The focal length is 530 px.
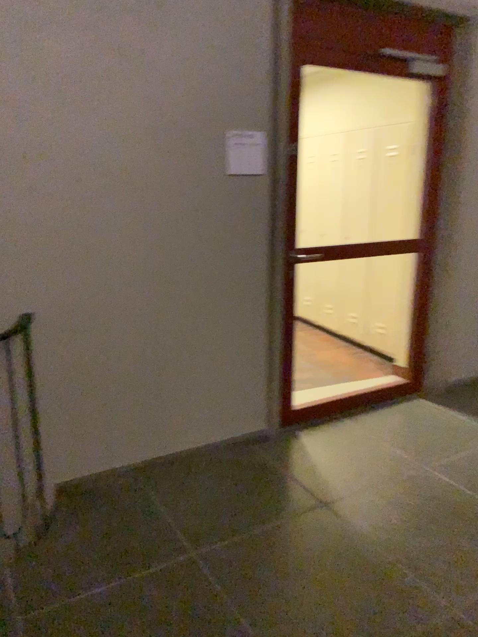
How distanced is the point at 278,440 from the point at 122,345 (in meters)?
1.10

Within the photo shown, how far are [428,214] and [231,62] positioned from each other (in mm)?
1676

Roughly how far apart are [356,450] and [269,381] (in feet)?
2.02

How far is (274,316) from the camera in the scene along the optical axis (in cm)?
293

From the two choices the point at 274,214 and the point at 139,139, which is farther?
the point at 274,214

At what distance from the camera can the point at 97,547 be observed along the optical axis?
2.17m

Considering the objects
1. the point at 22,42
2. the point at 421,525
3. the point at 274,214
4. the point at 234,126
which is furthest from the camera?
the point at 274,214

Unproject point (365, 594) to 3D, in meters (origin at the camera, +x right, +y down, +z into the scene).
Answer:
(0.46, 1.03, 1.93)

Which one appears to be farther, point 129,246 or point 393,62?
point 393,62

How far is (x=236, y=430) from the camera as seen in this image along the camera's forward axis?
300 cm

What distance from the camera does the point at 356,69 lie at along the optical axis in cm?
293

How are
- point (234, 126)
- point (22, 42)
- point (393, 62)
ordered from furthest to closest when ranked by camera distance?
1. point (393, 62)
2. point (234, 126)
3. point (22, 42)

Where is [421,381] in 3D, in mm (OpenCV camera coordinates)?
(1296, 491, 3768)

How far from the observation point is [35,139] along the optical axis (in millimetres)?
2182

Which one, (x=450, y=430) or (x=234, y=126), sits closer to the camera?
(x=234, y=126)

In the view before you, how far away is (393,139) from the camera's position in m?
4.09

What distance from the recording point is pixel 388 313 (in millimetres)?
4359

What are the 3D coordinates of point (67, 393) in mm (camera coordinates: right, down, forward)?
(-798, 382, 2482)

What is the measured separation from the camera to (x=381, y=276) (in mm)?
4418

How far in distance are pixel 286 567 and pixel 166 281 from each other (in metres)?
1.37

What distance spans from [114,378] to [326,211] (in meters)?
3.02

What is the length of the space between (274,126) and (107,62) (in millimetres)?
862

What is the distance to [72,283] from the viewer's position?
2381 mm
